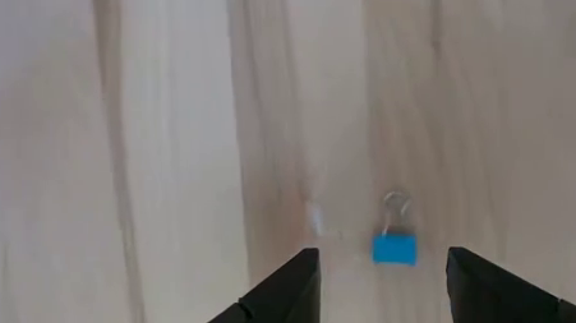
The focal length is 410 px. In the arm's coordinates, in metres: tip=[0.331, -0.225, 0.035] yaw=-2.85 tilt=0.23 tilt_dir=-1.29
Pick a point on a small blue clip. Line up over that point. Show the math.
Small blue clip: pixel (394, 247)
Going straight down, the gripper lands at: (370, 231)
Gap right in the image: about 0.008 m
Gap up in the image: about -0.005 m
Image right, in the arm's axes = (cos(yaw), sin(yaw)) = (cos(-2.85), sin(-2.85)) = (-0.958, -0.287)
Image up, in the arm's axes = (-sin(yaw), cos(yaw)) = (0.287, -0.958)
Move = gap right * image right + gap up * image up = 0.008 * (-0.958, -0.287) + (-0.005) * (0.287, -0.958) = (-0.009, 0.002) m
New position = tip + move = (0.331, -0.225) + (-0.009, 0.002) = (0.322, -0.223) m
Length of the move = sqrt((-0.009)^2 + 0.002^2) = 0.009 m
Lined up before the move (within 0.02 m)? 0.009 < 0.02, so yes
